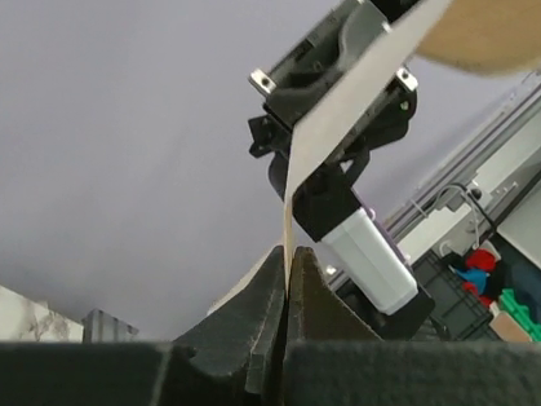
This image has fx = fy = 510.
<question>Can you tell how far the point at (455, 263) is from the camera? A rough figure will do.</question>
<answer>111 in.</answer>
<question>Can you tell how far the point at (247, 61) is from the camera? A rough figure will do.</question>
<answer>29 in.</answer>
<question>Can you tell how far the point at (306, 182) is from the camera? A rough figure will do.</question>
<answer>17 in.</answer>
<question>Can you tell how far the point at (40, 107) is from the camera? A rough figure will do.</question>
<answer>27 in.</answer>
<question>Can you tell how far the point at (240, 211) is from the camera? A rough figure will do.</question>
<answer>34 in.</answer>
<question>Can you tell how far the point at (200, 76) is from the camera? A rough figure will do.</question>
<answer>28 in.</answer>
